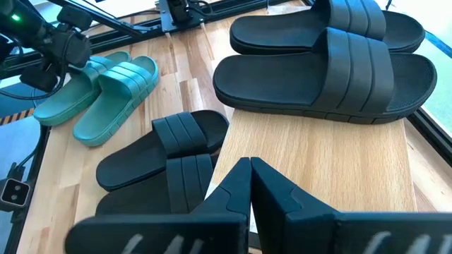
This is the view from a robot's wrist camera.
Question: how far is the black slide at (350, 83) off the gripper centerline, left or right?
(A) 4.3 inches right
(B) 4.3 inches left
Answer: (A) 4.3 inches right

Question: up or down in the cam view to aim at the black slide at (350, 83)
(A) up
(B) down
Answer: (A) up

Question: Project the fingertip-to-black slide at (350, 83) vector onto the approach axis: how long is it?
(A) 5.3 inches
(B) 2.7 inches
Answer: (A) 5.3 inches

